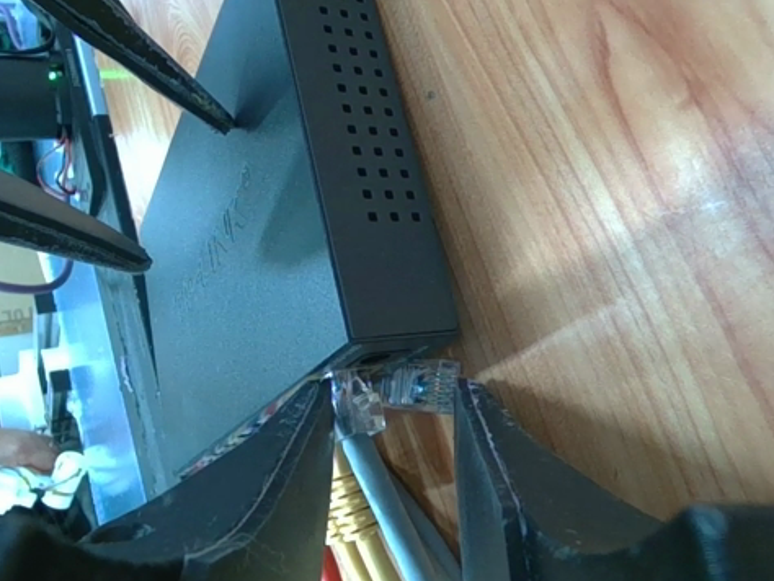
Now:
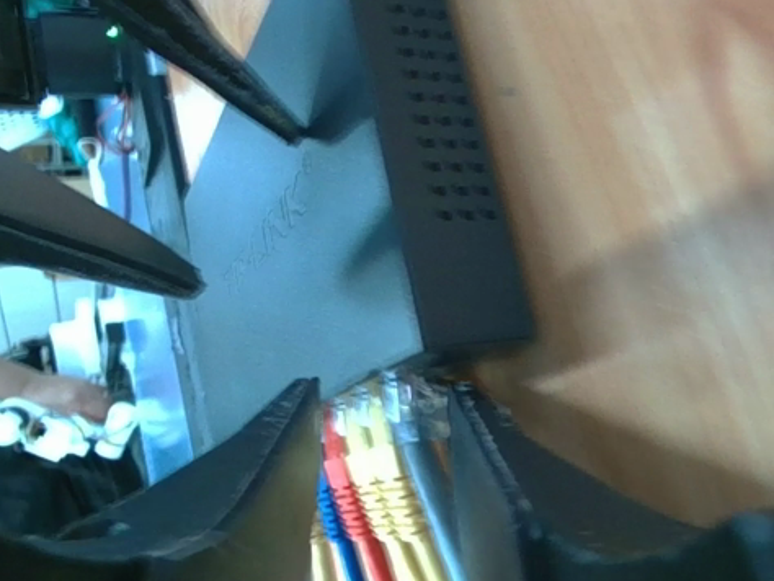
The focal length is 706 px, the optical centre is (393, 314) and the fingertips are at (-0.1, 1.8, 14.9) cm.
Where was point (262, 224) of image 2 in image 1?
[208, 242]
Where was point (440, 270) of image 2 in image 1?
[366, 268]
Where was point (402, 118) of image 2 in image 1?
[333, 121]
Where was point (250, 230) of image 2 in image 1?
[197, 250]
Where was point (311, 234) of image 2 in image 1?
[251, 245]
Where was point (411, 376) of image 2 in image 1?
[347, 372]
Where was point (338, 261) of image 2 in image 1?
[275, 268]
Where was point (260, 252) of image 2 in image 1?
[207, 269]
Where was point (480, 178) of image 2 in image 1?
[412, 185]
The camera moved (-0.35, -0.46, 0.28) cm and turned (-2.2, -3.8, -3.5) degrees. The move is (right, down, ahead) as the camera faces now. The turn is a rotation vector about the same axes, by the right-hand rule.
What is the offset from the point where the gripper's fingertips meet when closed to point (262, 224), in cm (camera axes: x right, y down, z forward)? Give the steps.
In image 1: (208, 242)
Lens distortion: too large to triangulate
Depth by eye ≈ 19.3 cm
Right of the camera = (x - centre x) · depth / focal length = (262 - 393) · 19.3 / 706 = -3.6 cm
Down from the camera = (y - centre y) · depth / focal length = (224 - 314) · 19.3 / 706 = -2.5 cm
Offset = (right, down, depth) - fingertips = (-3.6, -2.5, 19.3) - (-0.1, 1.8, 14.9) = (-3.5, -4.3, 4.4) cm
Would closing now pinch that exact spot? no
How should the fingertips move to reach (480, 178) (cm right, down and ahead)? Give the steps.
In image 1: (412, 185)
Lens distortion: small
Without the rotation = (412, 185) rotated by (2.2, 3.8, 3.5) degrees = (468, 159)
Disparity in y = 159 - 178 = -19 px
Pixels from centre = 159 - 314 = -155 px
Depth = (focal length · move down - pixels from centre · move ahead) / disparity = (706 · (-0.46) - (-155) · 0.28) / (-19) = (-324.76 - (-43.4)) / (-19) = -281.36 / (-19) = 14.8 cm
Right of the camera = (x - centre x) · depth / focal length = (480 - 393) · 14.8 / 706 = 1.8 cm
Down from the camera = (y - centre y) · depth / focal length = (178 - 314) · 14.8 / 706 = -2.9 cm
Offset = (right, down, depth) - fingertips = (1.8, -2.9, 14.8) - (-0.1, 1.8, 14.9) = (1.9, -4.7, -0.1) cm
Would closing now pinch that exact spot? no
